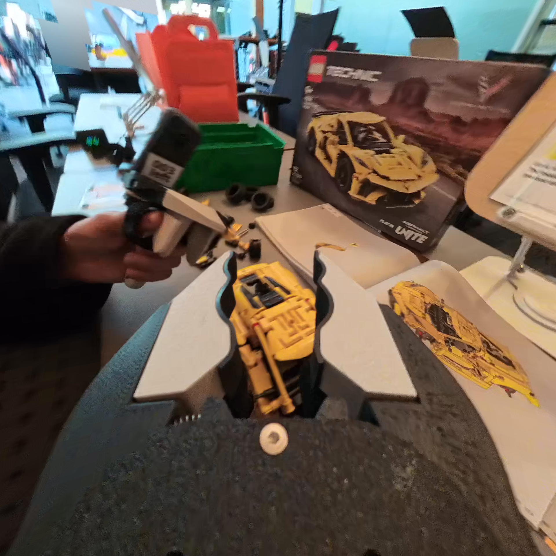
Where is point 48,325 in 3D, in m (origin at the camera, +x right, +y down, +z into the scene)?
(-0.263, 0.055, 0.267)

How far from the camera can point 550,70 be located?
264mm

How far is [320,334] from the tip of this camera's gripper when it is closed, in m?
0.08

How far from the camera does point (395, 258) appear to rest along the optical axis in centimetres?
39.3

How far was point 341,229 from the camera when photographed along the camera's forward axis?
47.8cm

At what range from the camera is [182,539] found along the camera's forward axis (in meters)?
0.04

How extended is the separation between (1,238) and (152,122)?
101.8 cm

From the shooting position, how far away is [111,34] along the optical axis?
248.2 cm

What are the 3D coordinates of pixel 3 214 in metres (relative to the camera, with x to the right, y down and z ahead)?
(-0.964, -0.222, 0.819)

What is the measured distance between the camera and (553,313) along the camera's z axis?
1.093 ft

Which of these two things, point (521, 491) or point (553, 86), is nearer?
point (521, 491)

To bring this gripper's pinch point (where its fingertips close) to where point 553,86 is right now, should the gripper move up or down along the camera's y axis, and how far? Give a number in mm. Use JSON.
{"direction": "up", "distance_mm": 202}

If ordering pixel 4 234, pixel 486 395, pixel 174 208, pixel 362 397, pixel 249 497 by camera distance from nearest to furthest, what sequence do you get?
pixel 249 497
pixel 362 397
pixel 174 208
pixel 4 234
pixel 486 395

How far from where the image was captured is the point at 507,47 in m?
2.66

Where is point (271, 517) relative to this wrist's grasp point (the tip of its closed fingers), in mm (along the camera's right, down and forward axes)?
(0, 56, -113)

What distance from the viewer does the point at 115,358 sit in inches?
2.80

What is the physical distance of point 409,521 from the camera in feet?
0.13

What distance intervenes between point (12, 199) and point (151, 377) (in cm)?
134.5

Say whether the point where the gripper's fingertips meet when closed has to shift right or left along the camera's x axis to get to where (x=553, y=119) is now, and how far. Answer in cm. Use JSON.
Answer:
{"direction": "right", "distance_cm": 31.2}

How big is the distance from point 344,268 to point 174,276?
10.57 inches

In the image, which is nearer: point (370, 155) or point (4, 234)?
point (4, 234)

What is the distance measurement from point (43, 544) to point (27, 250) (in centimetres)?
29.3

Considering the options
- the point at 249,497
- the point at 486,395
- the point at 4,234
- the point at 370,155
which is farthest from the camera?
the point at 370,155

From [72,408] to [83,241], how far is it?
15.8cm

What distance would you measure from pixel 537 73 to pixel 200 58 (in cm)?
95.5

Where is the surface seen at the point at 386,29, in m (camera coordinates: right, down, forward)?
(1.552, -3.558, 3.346)

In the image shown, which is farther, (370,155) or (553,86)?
(370,155)
